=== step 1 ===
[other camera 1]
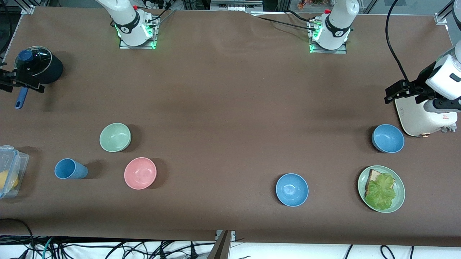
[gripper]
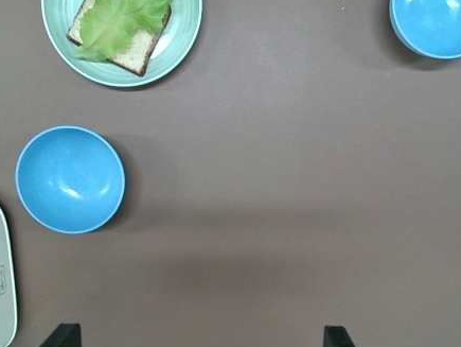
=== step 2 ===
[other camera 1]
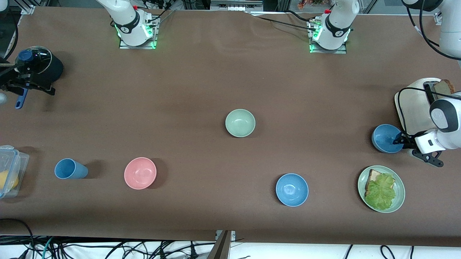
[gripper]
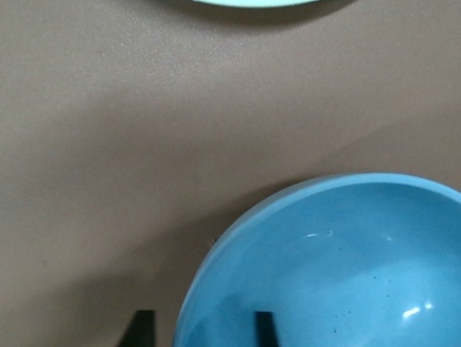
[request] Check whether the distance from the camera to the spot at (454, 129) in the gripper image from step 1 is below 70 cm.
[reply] Yep.
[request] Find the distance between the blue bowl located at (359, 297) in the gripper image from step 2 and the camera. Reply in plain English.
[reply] From where the picture was taken, the blue bowl located at (359, 297) in the gripper image from step 2 is about 18.9 cm away.
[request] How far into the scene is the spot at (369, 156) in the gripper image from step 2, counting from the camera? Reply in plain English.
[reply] The distance from the camera to the spot at (369, 156) in the gripper image from step 2 is 18.8 cm.
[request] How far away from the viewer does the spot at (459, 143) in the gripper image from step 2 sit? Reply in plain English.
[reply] Looking through the camera, the spot at (459, 143) in the gripper image from step 2 is about 19.2 cm away.
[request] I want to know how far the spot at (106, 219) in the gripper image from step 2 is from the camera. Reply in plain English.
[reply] Seen from the camera, the spot at (106, 219) in the gripper image from step 2 lies at a depth of 18.0 cm.
